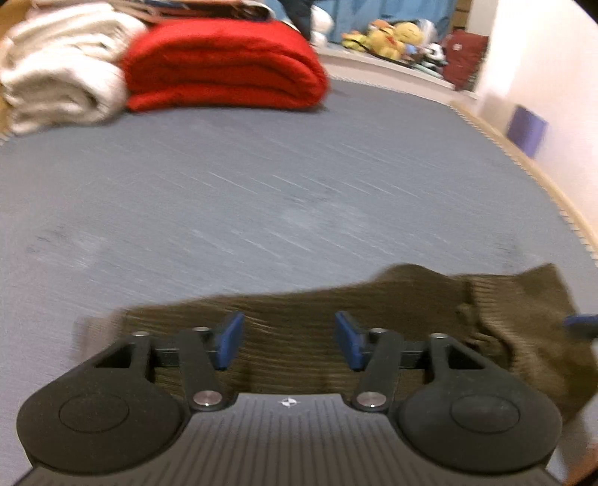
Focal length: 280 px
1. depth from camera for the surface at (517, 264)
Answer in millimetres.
approximately 373 mm
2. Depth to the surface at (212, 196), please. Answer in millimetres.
approximately 391 mm
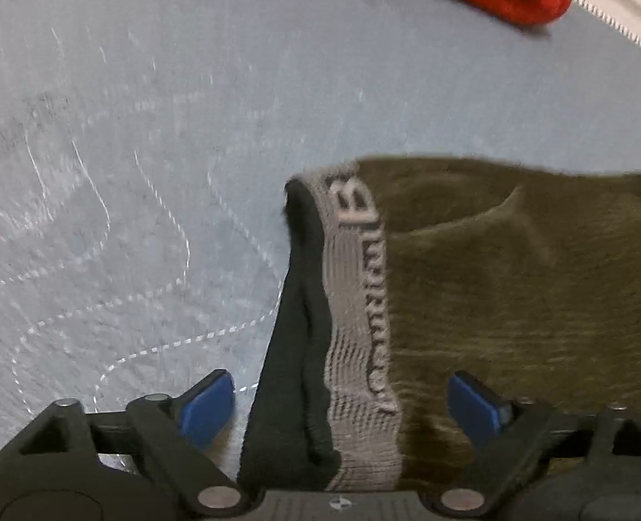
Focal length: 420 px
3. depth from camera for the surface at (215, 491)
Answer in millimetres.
approximately 60 mm
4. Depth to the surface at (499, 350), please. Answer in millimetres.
approximately 197 mm
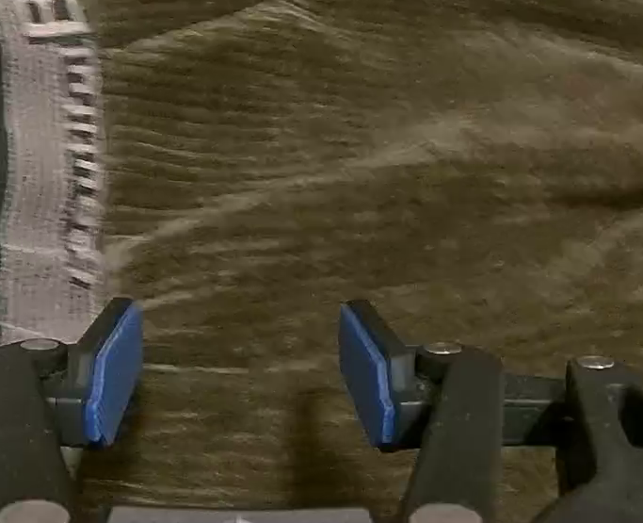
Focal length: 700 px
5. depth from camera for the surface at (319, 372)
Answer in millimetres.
approximately 213 mm
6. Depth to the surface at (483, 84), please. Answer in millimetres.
approximately 289 mm
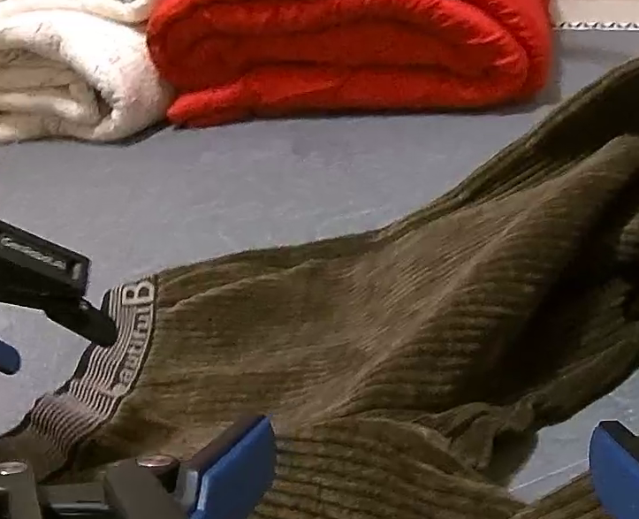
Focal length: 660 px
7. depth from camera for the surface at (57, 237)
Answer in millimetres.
approximately 690 mm
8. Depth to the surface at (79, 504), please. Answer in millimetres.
approximately 89 mm
